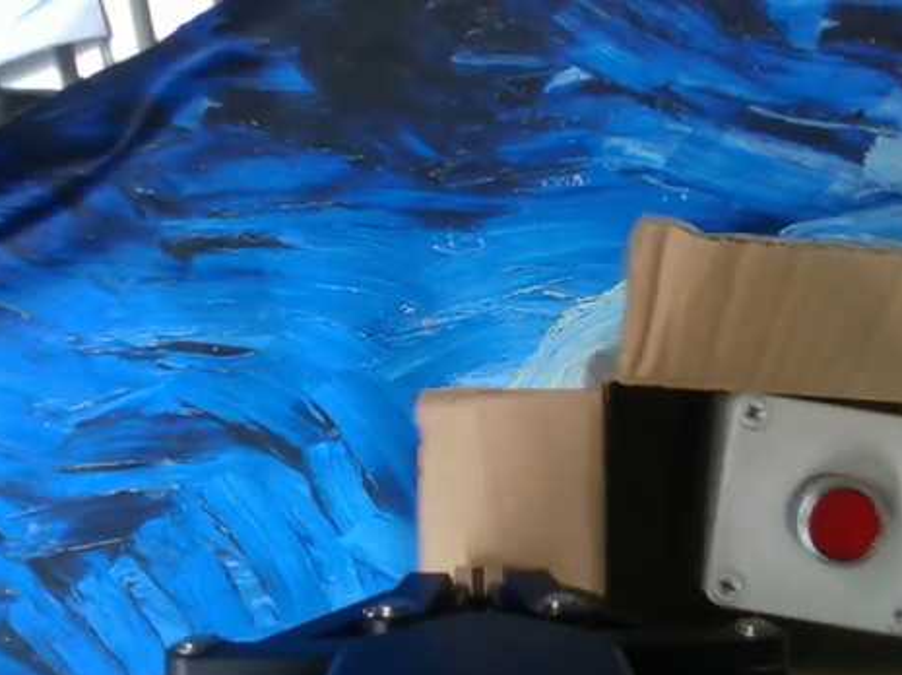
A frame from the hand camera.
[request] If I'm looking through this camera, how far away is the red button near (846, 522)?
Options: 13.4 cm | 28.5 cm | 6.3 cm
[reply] 28.5 cm
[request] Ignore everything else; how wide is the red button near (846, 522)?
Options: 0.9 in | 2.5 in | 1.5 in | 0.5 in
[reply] 0.9 in
